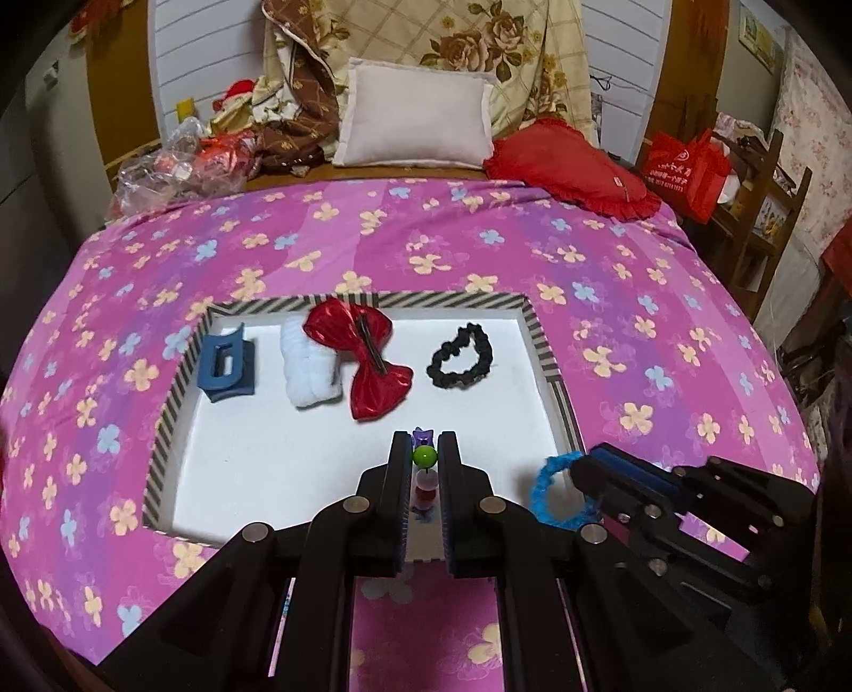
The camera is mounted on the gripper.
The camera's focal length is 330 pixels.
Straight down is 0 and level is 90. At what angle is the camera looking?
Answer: 40 deg
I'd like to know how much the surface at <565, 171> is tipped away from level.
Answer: 32 deg
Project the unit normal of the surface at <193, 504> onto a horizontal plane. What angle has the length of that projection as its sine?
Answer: 2 deg
